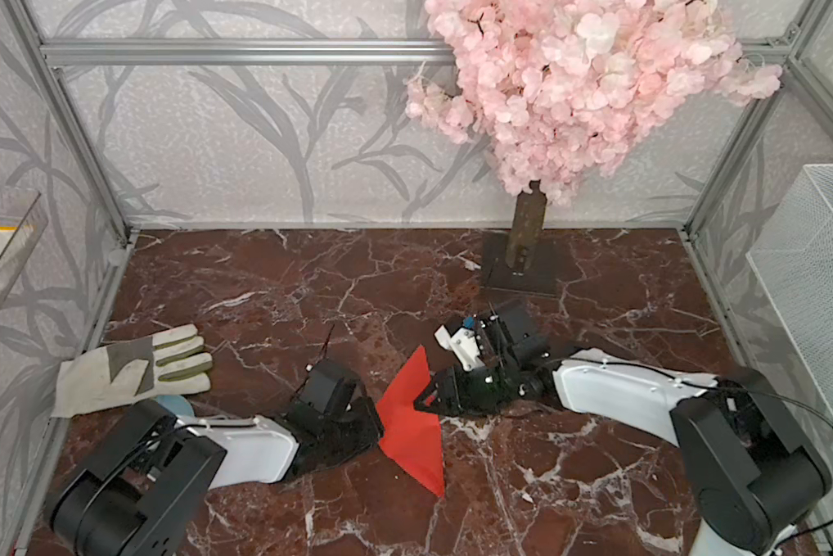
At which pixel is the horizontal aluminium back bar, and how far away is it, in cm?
(62, 53), 95.4 cm
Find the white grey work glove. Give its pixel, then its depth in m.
(173, 362), 1.019 m
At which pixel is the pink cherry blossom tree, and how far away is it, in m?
(574, 47), 0.610 m
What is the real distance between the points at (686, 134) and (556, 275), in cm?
35.0
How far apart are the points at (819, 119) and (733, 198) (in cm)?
28.2
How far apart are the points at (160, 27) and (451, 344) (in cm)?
67.2
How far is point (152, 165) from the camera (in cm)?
115.9
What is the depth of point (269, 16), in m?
0.940
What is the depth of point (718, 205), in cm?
119.3
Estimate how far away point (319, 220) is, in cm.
127.4
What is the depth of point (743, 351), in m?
1.093
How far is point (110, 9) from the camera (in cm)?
92.5
